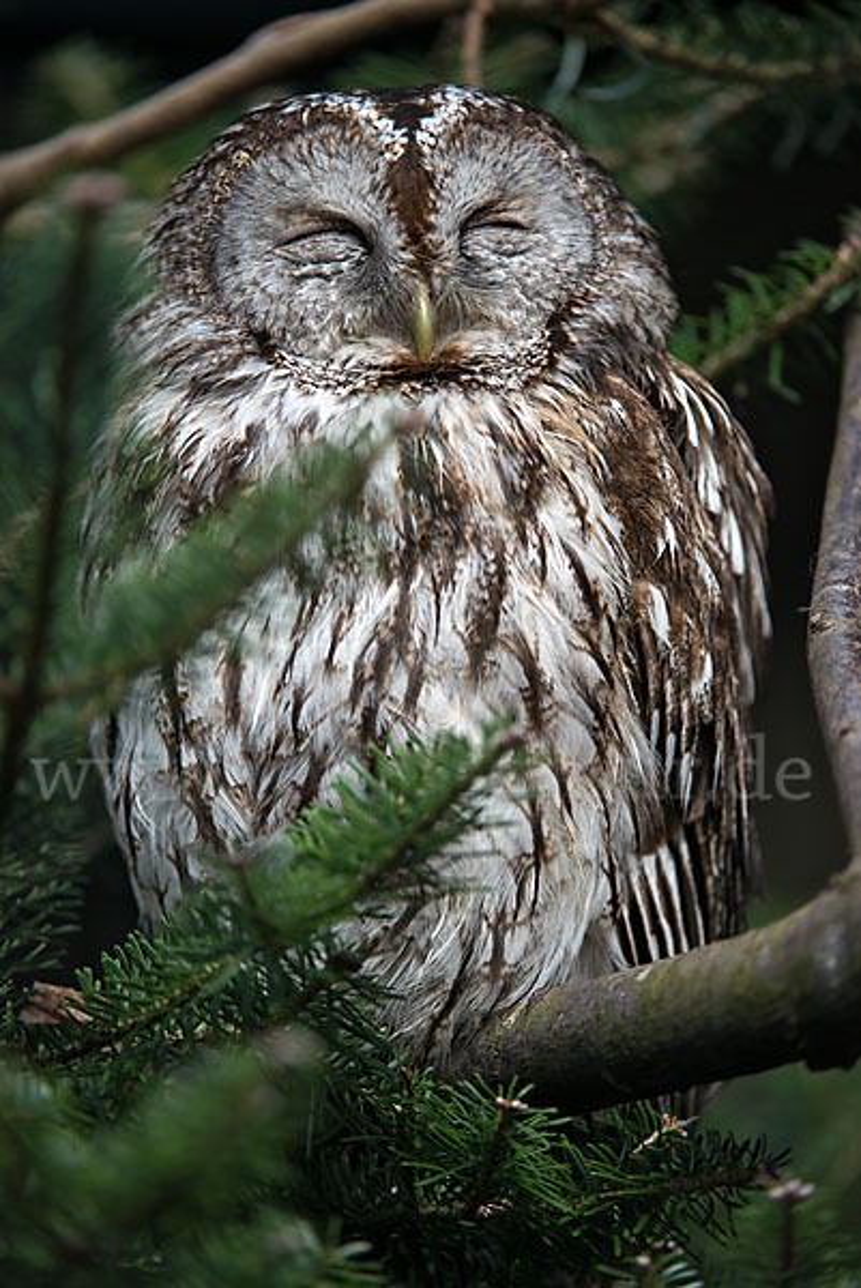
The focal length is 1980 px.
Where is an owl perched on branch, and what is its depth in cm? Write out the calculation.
Location: (469, 516)
Opposite edges: (348, 95), (555, 979)
Size in pixels = √((555 − 348)² + (979 − 95)²) = 908 px
Actual size ≈ 27.7 cm
Depth = focal length × actual size ÷ size in pixels = 1980 × 27.7 ÷ 908 = 60.4 cm
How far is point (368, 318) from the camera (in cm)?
60.4
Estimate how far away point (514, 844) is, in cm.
57.5
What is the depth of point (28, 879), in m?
0.563
